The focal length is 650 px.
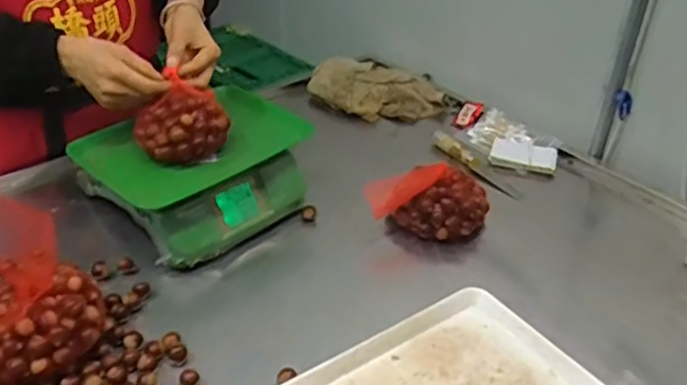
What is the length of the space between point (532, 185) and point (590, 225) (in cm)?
10.8

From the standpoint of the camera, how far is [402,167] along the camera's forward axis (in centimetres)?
116.4

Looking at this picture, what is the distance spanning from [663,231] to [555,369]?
1.451ft

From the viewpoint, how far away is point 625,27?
0.93m

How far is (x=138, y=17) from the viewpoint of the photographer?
1.00m

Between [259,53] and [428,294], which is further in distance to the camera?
[259,53]

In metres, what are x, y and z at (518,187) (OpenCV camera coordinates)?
(0.276, -0.008, 1.028)

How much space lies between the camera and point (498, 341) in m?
0.66

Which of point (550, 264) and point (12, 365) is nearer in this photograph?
point (12, 365)

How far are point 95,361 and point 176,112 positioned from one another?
13.32 inches

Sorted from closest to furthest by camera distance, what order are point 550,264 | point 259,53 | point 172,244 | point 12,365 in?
point 12,365 → point 172,244 → point 550,264 → point 259,53

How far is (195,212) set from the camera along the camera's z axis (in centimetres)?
87.2

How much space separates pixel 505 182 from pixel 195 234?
0.49m

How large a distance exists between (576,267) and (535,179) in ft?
0.52

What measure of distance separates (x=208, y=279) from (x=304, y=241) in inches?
6.51

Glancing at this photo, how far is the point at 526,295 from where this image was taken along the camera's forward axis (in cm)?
102.6

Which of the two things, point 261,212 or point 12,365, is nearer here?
point 12,365

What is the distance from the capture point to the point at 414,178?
95.9 cm

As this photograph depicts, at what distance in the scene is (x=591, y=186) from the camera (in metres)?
1.05

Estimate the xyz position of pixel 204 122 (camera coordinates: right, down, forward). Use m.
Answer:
(-0.187, -0.094, 0.875)

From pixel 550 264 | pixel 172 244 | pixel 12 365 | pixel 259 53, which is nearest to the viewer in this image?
pixel 12 365

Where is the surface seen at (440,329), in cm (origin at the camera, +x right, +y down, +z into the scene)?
(10.0, 14.2, 67.5)

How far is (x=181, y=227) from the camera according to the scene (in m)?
0.86
